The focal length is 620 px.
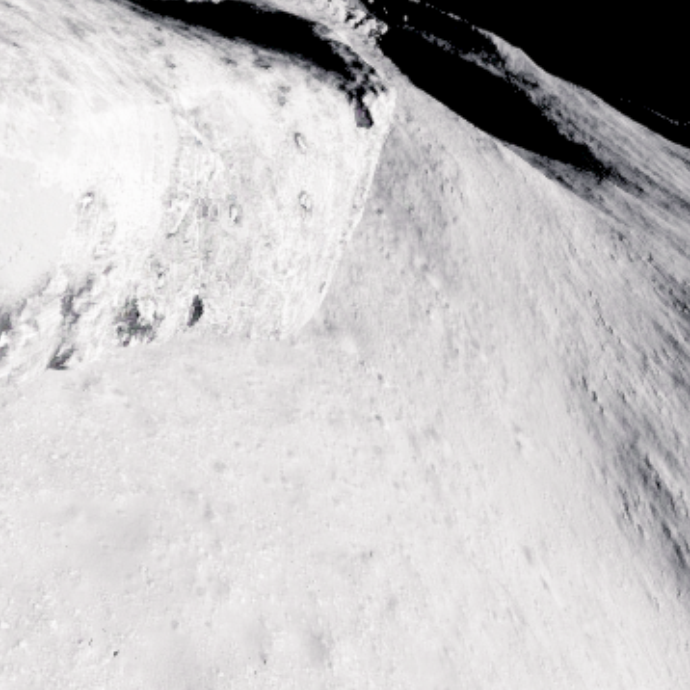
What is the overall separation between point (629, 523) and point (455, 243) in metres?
18.3

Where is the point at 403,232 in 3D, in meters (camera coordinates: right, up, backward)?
(3.38, 6.27, -33.29)

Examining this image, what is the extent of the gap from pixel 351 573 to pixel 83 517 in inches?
198

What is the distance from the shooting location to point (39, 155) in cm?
735

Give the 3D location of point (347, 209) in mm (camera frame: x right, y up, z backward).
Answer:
(199, 4505, -20031)

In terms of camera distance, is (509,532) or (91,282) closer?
(91,282)

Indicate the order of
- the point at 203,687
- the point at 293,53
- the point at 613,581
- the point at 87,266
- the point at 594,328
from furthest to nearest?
the point at 594,328 > the point at 613,581 > the point at 293,53 > the point at 87,266 > the point at 203,687

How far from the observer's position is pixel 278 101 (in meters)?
15.3

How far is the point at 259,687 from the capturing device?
7904 millimetres

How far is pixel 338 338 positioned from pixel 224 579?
1221 centimetres

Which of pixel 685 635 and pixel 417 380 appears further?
pixel 685 635

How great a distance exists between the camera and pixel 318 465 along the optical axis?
44.2 feet

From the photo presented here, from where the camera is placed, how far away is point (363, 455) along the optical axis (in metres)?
15.7

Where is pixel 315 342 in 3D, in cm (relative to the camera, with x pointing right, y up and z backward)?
(-76, 16, -1888)

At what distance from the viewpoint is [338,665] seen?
9.20 m

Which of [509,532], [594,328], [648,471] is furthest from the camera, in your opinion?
[594,328]

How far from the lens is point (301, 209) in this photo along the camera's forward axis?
1573 centimetres

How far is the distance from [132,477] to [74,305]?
250cm

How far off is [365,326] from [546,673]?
1271 centimetres

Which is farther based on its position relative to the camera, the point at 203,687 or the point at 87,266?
the point at 87,266

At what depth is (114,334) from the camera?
35.9 feet

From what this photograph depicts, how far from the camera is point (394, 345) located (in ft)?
79.2

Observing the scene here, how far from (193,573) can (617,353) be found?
41.5 m
